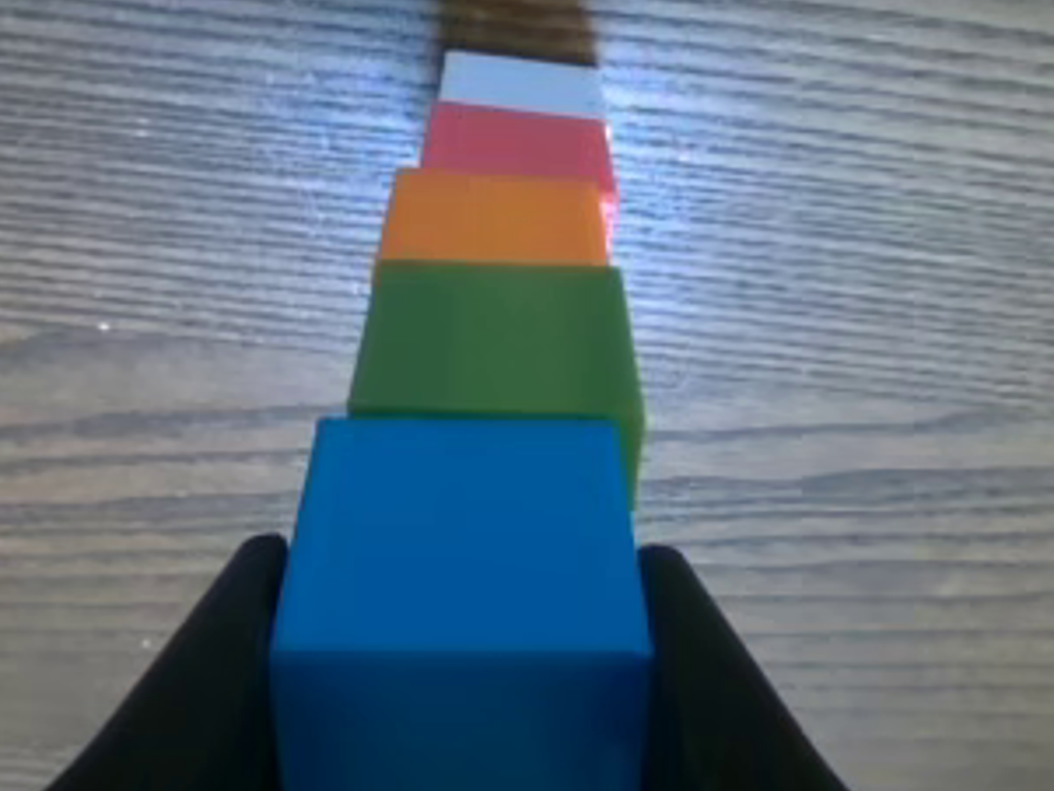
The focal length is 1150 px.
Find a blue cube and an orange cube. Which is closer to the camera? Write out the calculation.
Blue cube: pixel (460, 642), depth ~ 7.4 cm
Orange cube: pixel (516, 222), depth ~ 13.0 cm
Comparison: 7.4 < 13.0
Closer: blue cube
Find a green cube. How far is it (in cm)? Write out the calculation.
Position in the image: (491, 337)
Edges: (368, 327), (639, 383)
Span in pixels = sqrt((639 - 368)**2 + (383 - 327)**2) = 277 px
Actual span ~ 2.6 cm
Distance from the camera = focal length * actual span / span in pixels = 1150 * 2.6 / 277 = 10.8 cm
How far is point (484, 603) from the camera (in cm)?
7.7
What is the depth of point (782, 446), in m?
0.226
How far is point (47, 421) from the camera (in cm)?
23.0
